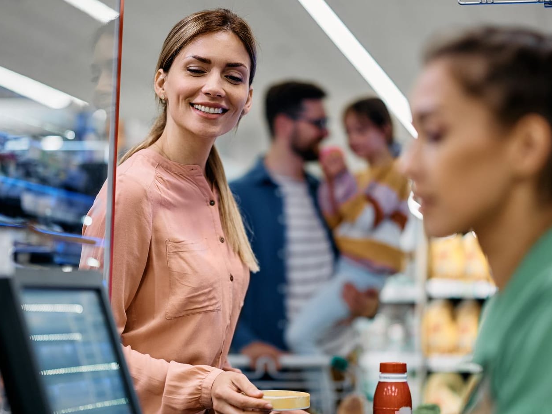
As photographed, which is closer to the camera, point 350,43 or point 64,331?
point 64,331

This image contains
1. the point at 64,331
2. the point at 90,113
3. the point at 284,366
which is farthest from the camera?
the point at 284,366

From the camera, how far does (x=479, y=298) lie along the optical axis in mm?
5497

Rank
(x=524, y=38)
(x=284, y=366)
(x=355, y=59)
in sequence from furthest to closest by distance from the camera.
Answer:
(x=355, y=59), (x=284, y=366), (x=524, y=38)

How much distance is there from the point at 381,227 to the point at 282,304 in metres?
1.10

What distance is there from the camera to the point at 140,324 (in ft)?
5.52

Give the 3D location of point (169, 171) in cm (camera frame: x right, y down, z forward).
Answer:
(-25, -8, 179)

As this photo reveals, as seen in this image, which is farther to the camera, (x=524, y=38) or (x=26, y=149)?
(x=26, y=149)

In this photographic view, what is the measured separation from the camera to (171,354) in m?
1.67

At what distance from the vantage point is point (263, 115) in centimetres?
762

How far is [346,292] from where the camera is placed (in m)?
6.30

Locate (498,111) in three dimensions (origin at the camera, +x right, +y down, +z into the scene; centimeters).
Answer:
(21, -9, 69)

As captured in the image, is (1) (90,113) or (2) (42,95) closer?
(1) (90,113)

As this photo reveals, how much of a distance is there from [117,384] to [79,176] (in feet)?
7.50

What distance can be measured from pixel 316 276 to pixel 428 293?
3.71 ft

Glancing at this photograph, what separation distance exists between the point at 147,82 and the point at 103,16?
5929 millimetres

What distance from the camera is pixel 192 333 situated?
1689 millimetres

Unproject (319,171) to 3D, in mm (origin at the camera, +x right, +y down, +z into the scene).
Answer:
(412, -337, 7067)

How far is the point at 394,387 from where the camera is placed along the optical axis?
54.4 inches

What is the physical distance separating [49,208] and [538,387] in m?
2.81

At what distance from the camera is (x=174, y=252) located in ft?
5.58

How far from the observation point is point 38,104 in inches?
115

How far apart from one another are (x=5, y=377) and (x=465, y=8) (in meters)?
5.69
